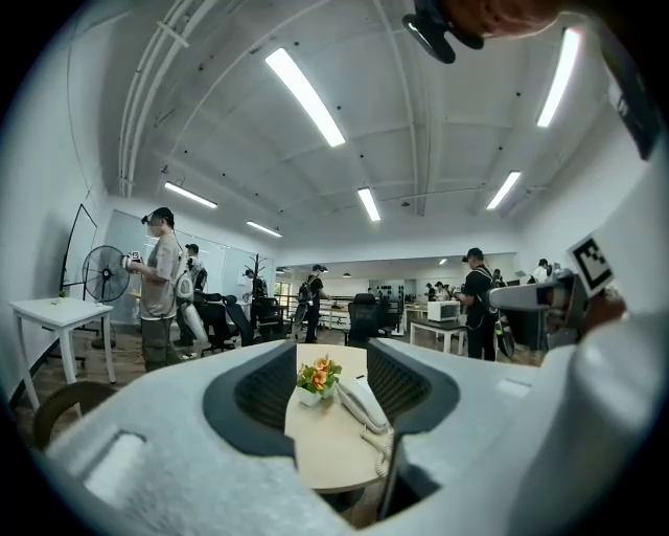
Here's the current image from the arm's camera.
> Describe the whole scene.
This is a wide fisheye view of a large, bright room with white walls and long ceiling lights. Several people wearing caps and backpack-like gear are standing around the room among desks and office chairs. In the foreground, between the dark jaws of a gripper, there is a light-colored table with objects on it.
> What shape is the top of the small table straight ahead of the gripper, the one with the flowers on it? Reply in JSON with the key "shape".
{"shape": "rounded"}
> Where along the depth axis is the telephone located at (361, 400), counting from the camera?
0.39 m
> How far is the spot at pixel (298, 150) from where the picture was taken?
2.55 m
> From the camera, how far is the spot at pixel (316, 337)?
3.50 m
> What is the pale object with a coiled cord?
A corded telephone
